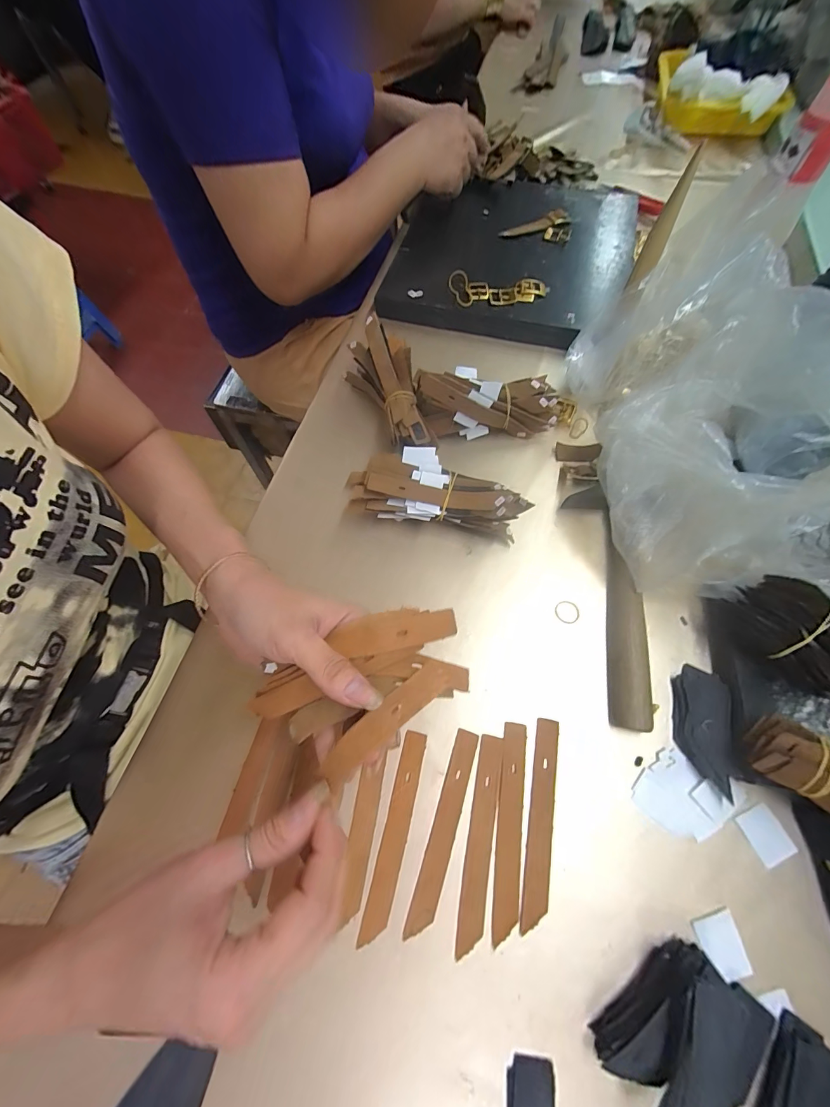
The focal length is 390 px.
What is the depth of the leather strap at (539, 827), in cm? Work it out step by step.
Edge pixels: (548, 720), (532, 929)
True span ≈ 14.6 cm
Span in the image = sqrt((548 - 532)^2 + (929 - 720)^2) = 210 px
Depth = focal length * true span / span in the image = 390 * 14.6 / 210 = 27.1 cm
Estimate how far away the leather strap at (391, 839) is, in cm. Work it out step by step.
Edge pixels: (419, 732), (369, 943)
True span ≈ 14.9 cm
Span in the image = sqrt((419 - 369)^2 + (943 - 732)^2) = 217 px
Depth = focal length * true span / span in the image = 390 * 14.9 / 217 = 26.8 cm
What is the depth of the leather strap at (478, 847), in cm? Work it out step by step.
Edge pixels: (491, 736), (466, 954)
True span ≈ 14.9 cm
Span in the image = sqrt((491 - 466)^2 + (954 - 736)^2) = 219 px
Depth = focal length * true span / span in the image = 390 * 14.9 / 219 = 26.5 cm
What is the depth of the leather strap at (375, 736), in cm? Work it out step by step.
Edge pixels: (316, 793), (446, 675)
True span ≈ 9.0 cm
Span in the image = sqrt((446 - 316)^2 + (793 - 675)^2) = 176 px
Depth = focal length * true span / span in the image = 390 * 9.0 / 176 = 19.9 cm
